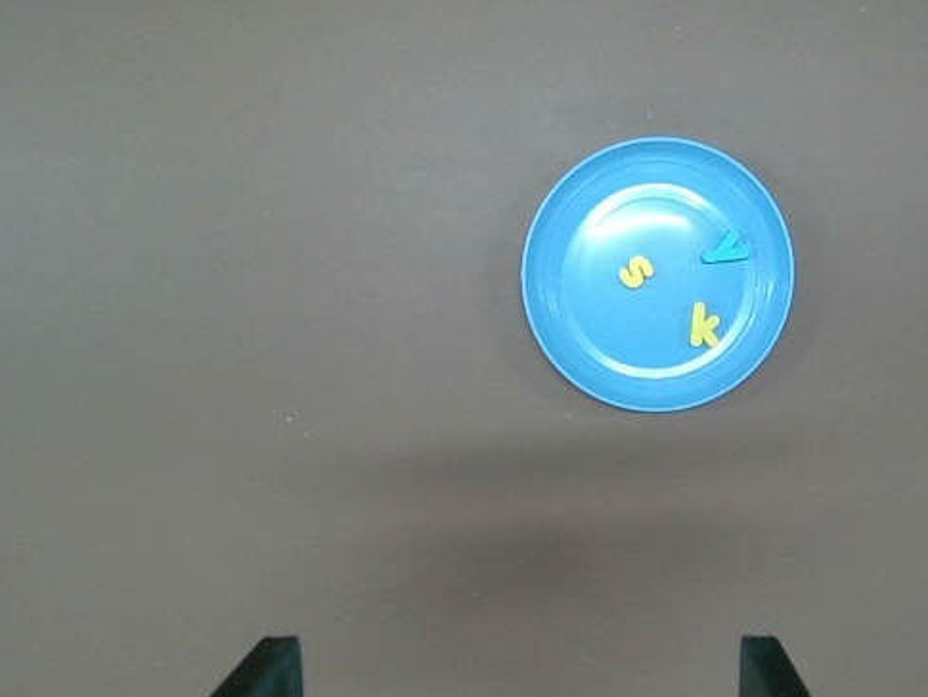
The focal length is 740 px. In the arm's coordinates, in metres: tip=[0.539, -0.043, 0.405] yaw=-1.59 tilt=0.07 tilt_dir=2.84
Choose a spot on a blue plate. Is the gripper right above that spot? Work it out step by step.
Blue plate: at (584, 316)
Spot straight below the gripper: (566, 377)
Offset right in the picture ~ 0.014 m
Offset up in the picture ~ 0.043 m
Picture right, in the arm's axes = (cos(yaw), sin(yaw)) = (cos(-1.59), sin(-1.59)) = (-0.019, -1.000)
Picture up, in the arm's axes = (-sin(yaw), cos(yaw)) = (1.000, -0.019)
Move = offset right * picture right + offset up * picture up = 0.014 * (-0.019, -1.000) + 0.043 * (1.000, -0.019) = (0.043, -0.015) m
New position = tip + move = (0.539, -0.043) + (0.043, -0.015) = (0.582, -0.058) m
Distance to move = sqrt(0.043**2 + (-0.015)**2) = 0.046 m
Lined up (within 0.02 m)? 0.046 >= 0.02, so no
